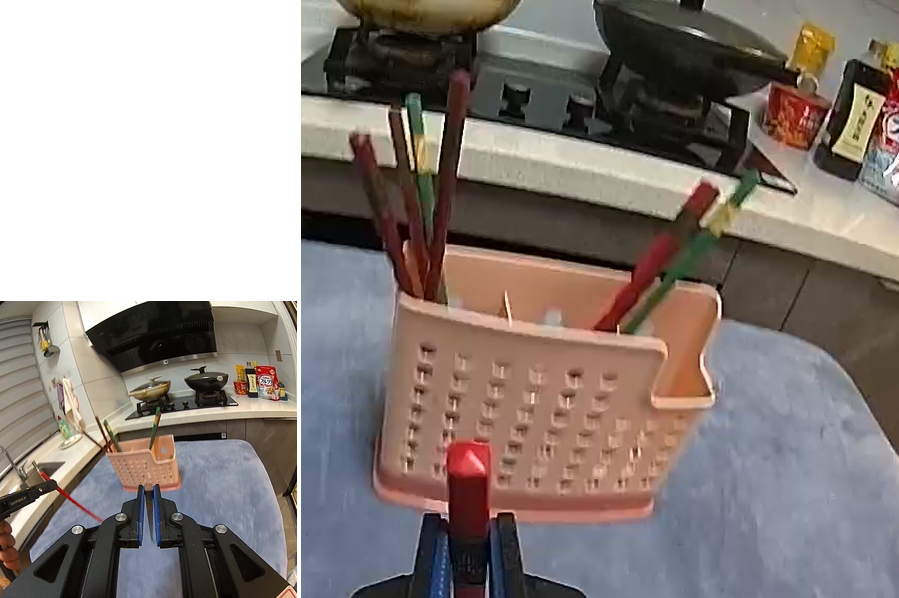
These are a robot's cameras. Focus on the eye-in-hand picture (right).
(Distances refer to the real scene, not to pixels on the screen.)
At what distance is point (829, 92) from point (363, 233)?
1.059m

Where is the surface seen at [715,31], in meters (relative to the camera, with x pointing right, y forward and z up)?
(0.182, 0.885, 0.388)

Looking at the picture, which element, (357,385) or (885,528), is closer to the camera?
(357,385)

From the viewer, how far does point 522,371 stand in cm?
31.8

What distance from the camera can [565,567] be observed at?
36.2cm

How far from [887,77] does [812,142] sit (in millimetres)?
215

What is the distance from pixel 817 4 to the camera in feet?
4.058

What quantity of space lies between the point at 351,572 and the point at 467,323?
0.155m

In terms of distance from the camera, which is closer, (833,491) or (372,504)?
(372,504)

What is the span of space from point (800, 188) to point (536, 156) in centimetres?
45.1

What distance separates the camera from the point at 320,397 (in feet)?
1.349

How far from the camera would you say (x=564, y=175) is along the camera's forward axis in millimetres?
763

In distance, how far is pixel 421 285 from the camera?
308mm

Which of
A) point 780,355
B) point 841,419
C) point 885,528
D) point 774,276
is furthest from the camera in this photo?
point 774,276

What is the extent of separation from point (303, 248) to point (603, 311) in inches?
13.12

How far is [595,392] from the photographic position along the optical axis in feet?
1.099

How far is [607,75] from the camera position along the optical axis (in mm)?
1121

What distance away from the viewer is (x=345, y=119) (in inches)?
28.07

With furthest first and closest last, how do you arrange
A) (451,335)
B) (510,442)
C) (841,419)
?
(841,419) → (510,442) → (451,335)

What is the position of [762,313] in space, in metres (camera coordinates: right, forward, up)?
(0.237, 0.923, -0.016)

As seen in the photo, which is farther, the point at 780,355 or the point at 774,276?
the point at 774,276

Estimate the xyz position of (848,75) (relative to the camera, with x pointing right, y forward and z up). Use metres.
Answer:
(0.464, 1.073, 0.407)

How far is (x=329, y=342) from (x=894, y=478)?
50.2 cm
